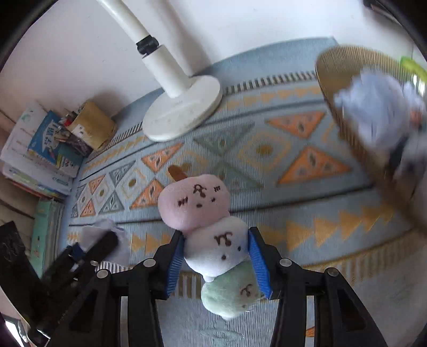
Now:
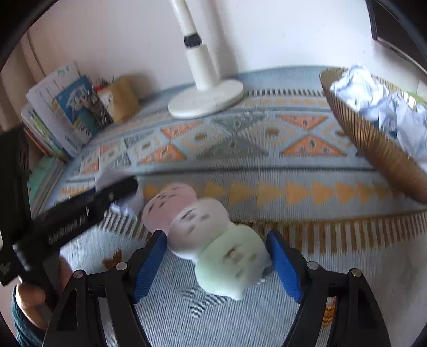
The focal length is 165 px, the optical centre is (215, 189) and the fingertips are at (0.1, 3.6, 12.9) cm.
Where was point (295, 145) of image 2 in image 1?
[293, 166]
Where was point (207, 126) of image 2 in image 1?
[190, 151]
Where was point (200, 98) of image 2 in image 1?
[174, 110]
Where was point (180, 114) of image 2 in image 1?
[157, 137]
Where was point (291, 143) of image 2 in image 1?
[288, 164]
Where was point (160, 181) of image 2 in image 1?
[158, 229]
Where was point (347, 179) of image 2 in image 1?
[352, 205]
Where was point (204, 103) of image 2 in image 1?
[180, 119]
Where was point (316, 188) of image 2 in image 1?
[318, 225]
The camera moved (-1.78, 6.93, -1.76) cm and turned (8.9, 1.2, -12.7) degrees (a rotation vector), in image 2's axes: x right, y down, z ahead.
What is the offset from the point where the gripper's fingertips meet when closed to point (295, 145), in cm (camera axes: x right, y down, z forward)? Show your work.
Match in image 1: (293, 166)
Lens distortion: too large to triangulate
Depth by eye ~ 17.0 cm
Right of the camera ~ 9.3 cm
Down from the camera ~ -5.1 cm
Offset = (right, down, depth) - fingertips = (9.3, -5.1, 17.0) - (0.1, 3.6, 12.9) = (9.2, -8.7, 4.1) cm
If I closed now, would that point be between the fingertips? no
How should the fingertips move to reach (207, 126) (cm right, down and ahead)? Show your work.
Match in image 1: (190, 151)
Lens distortion: small
With the camera's turn undone = (190, 151) rotated by (-8.9, -1.2, 12.7) degrees = (193, 172)
Disparity in y = 172 - 126 = 46 px
Pixels from centre = 172 - 189 = -17 px
Depth = (focal length * move down - pixels from centre * move ahead) / disparity = (165 * 6.93 - (-17) * (-1.76)) / 46 = (1143.45 - 29.92) / 46 = 1113.53 / 46 = 24.2 cm
Right of the camera ~ -1.2 cm
Down from the camera ~ -9.6 cm
Offset = (right, down, depth) - fingertips = (-1.2, -9.6, 24.2) - (0.1, 3.6, 12.9) = (-1.3, -13.2, 11.3) cm
If I closed now, would that point be between the fingertips? no
